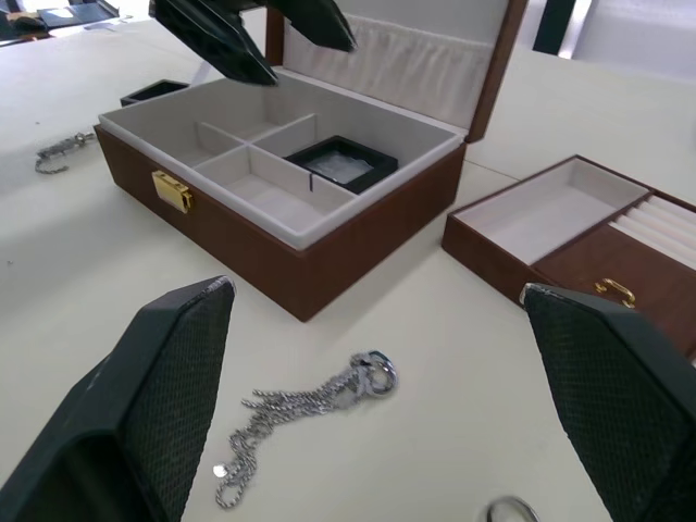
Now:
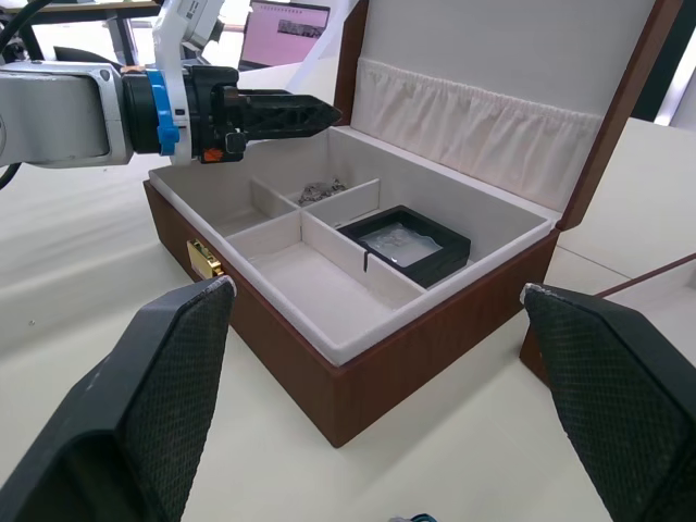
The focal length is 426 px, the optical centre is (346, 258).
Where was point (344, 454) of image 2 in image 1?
[311, 325]
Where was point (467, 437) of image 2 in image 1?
[404, 304]
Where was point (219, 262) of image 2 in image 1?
[186, 187]
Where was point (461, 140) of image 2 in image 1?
[384, 73]
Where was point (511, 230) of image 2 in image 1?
[429, 146]
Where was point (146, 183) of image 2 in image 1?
[97, 127]
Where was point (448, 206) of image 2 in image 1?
[377, 131]
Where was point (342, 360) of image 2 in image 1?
[303, 245]
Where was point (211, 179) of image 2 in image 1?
[158, 122]
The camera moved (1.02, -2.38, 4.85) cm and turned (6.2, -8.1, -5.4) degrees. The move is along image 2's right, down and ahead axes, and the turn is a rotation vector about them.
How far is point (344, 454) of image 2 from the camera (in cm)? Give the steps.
In image 1: (311, 325)
Lens distortion: small
Corrected for the turn = (311, 325) rotated by (-6.2, 8.1, 5.4) degrees = (363, 372)
Parallax in y = 372 - 454 = -82 px
Pixels from centre = 372 - 258 = 114 px
Depth = (focal length * move down - pixels from centre * move ahead) / parallax = (426 * (-2.38) - 114 * 4.85) / (-82) = (-1013.88 - 552.9) / (-82) = -1566.78 / (-82) = 19.1 cm
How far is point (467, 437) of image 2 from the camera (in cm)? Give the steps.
In image 1: (404, 304)
Lens distortion: small
Corrected for the turn = (404, 304) rotated by (-6.2, 8.1, 5.4) degrees = (462, 362)
Parallax in y = 362 - 437 = -75 px
Pixels from centre = 362 - 258 = 104 px
Depth = (focal length * move down - pixels from centre * move ahead) / parallax = (426 * (-2.38) - 104 * 4.85) / (-75) = (-1013.88 - 504.4) / (-75) = -1518.28 / (-75) = 20.2 cm
